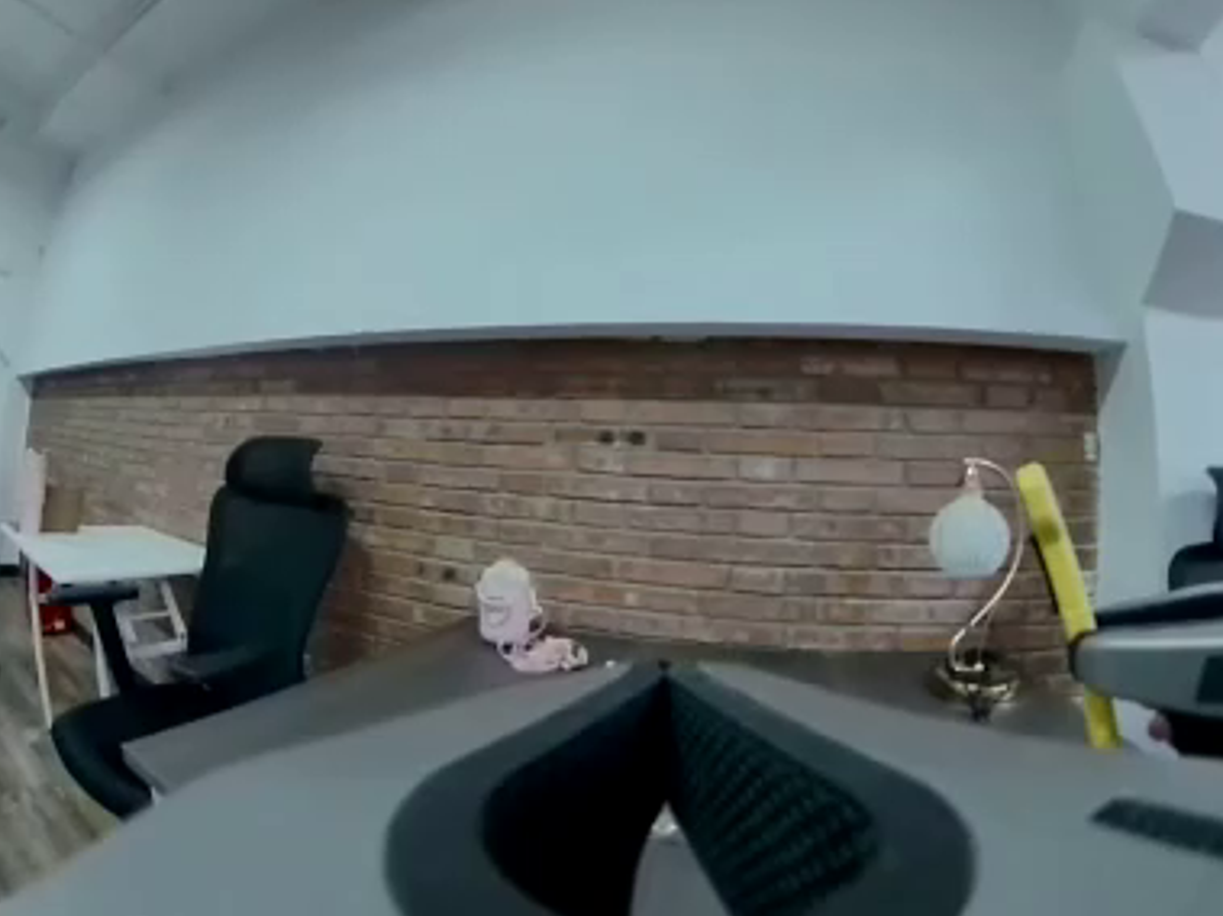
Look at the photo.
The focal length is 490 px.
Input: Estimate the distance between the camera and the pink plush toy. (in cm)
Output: 89.0 centimetres.
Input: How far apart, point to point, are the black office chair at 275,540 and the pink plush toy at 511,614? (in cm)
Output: 71.1 centimetres.
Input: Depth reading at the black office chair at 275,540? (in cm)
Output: 102.6 centimetres.
